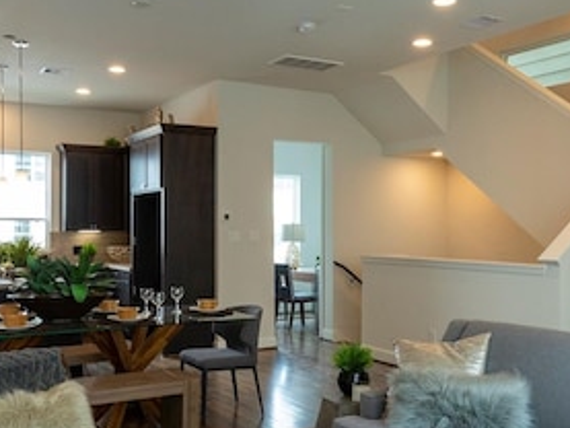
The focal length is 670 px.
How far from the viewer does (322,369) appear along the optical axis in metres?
6.46

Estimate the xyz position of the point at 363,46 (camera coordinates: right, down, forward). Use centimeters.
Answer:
(70, -152, 617)

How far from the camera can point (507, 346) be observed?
10.9 feet

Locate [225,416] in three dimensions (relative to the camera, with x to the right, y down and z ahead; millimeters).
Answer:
(-435, 1465, 4752)

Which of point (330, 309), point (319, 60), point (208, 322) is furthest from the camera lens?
point (330, 309)

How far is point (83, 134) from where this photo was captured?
9.06m

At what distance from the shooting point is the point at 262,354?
7192mm

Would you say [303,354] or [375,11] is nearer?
[375,11]

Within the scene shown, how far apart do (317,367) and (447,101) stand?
328 centimetres

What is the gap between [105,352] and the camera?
4.39m

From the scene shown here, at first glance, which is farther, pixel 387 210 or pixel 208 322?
pixel 387 210

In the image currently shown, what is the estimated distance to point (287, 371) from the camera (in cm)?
635

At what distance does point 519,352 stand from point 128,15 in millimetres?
3765

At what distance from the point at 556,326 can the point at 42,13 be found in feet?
15.3

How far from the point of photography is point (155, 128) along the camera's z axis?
7.24 meters

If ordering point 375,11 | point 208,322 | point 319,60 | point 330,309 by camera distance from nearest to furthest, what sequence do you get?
1. point 208,322
2. point 375,11
3. point 319,60
4. point 330,309

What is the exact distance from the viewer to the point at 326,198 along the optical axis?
8.18 metres

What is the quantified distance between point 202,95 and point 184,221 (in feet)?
5.10

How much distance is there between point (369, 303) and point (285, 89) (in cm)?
266

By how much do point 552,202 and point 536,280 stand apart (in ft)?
4.67

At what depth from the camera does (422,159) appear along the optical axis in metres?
8.84

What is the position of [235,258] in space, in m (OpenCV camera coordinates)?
(-0.56, 0.50, 7.42)

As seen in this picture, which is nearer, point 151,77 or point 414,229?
point 151,77
